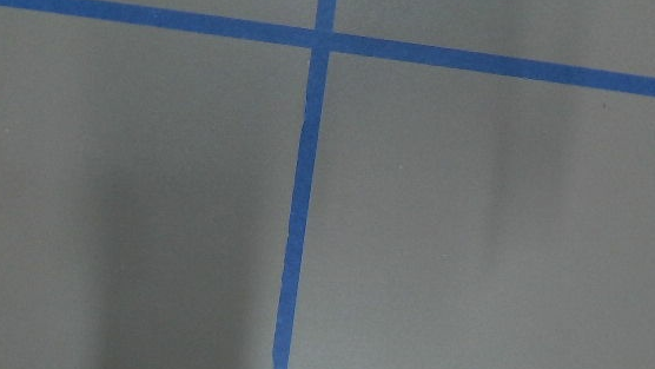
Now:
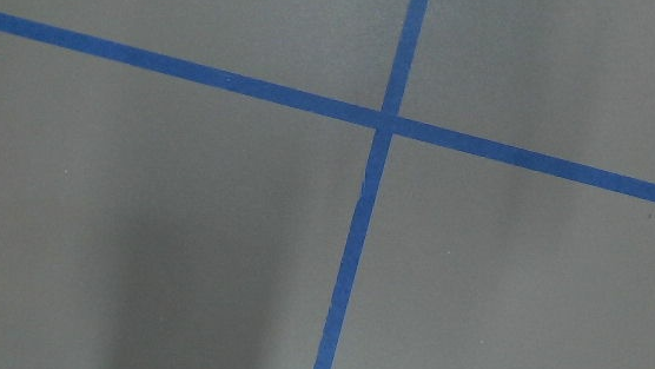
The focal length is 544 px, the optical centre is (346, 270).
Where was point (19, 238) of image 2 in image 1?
out of view
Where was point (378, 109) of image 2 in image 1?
[312, 27]
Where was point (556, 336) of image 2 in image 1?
[520, 240]
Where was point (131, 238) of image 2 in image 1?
[81, 190]
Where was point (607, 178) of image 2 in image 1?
[556, 71]
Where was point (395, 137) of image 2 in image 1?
[332, 54]
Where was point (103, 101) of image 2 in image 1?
[33, 55]
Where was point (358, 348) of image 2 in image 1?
[321, 275]
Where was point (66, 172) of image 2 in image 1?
[8, 131]
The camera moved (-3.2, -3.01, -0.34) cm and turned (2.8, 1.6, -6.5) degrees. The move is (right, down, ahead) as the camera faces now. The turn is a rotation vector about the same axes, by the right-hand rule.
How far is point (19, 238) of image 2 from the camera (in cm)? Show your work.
In image 1: out of view, so can't triangulate
Depth by eye ≈ 31.6 cm
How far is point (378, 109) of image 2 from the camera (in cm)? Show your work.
In image 1: (312, 27)
Lens distortion: small
Without the rotation = (312, 27) rotated by (-2.8, -1.6, 6.5) degrees = (323, 55)
Shift in x = 323 - 378 = -55 px
Pixels from centre = 323 - 346 = -23 px
Depth = (focal length * move right - pixels from centre * move ahead) / shift = (544 * (-3.2) - (-23) * (-0.34)) / (-55) = (-1740.8 - 7.82) / (-55) = -1748.62 / (-55) = 31.8 cm
